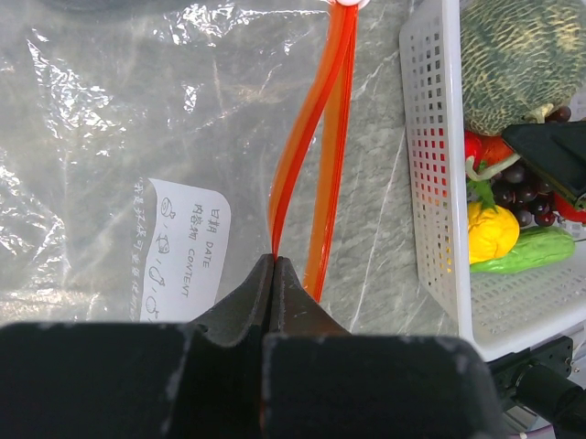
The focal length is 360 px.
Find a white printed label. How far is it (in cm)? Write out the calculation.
Location: (186, 255)
Endpoints: (149, 250), (224, 256)
Size in the image = √((224 - 149)² + (256 - 250)²) = 75 px
Actual size ≈ 6.4 cm
Depth = focal length × actual size / size in the image = 360 × 6.4 / 75 = 30.7 cm
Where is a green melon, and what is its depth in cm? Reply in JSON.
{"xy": [524, 46], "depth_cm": 25.6}
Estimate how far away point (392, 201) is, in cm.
38.0
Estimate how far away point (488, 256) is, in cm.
36.8
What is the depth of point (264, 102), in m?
0.31
